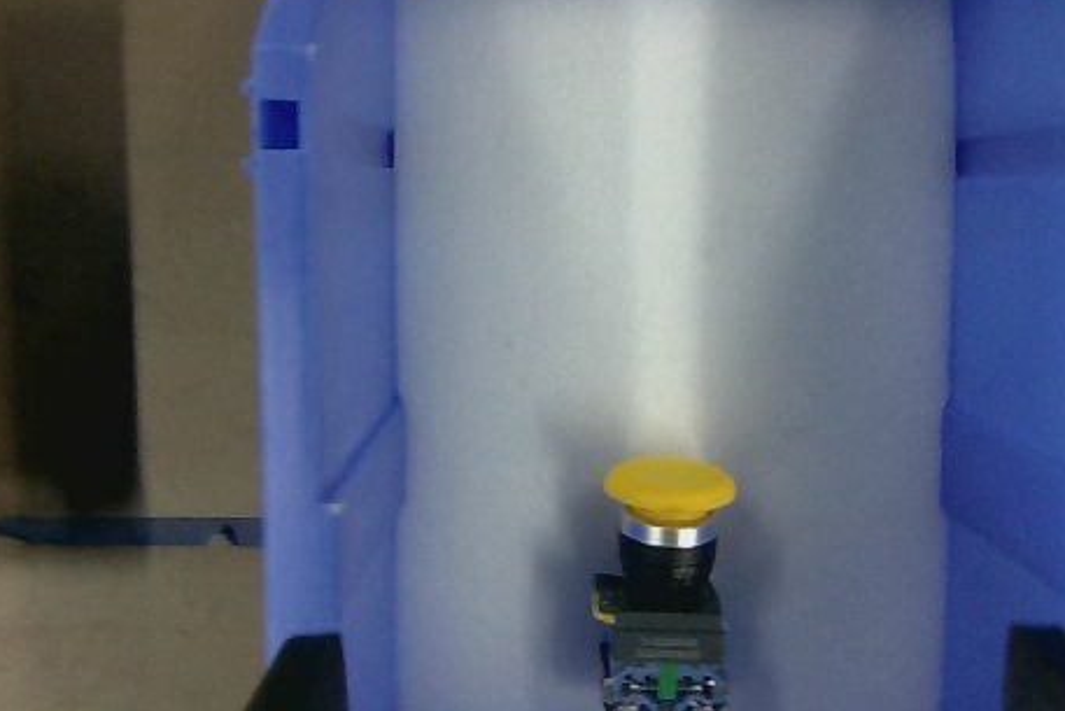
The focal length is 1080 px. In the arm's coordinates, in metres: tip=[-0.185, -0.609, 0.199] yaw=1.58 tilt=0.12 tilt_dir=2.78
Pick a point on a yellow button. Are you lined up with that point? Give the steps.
Yellow button: at (665, 488)
Going straight down, the gripper lands at: (603, 448)
Error right in the picture ~ 0.017 m
Error up in the picture ~ -0.009 m
Picture right, in the arm's axes = (cos(yaw), sin(yaw)) = (cos(1.58), sin(1.58)) = (-0.009, 1.000)
Picture up, in the arm's axes = (-sin(yaw), cos(yaw)) = (-1.000, -0.009)
Move = error right * picture right + error up * picture up = 0.017 * (-0.009, 1.000) + (-0.009) * (-1.000, -0.009) = (0.009, 0.017) m
New position = tip + move = (-0.185, -0.609) + (0.009, 0.017) = (-0.176, -0.592) m
Distance to move = sqrt(0.009**2 + 0.017**2) = 0.019 m
Lined up (within 0.02 m)? 0.019 < 0.02, so yes
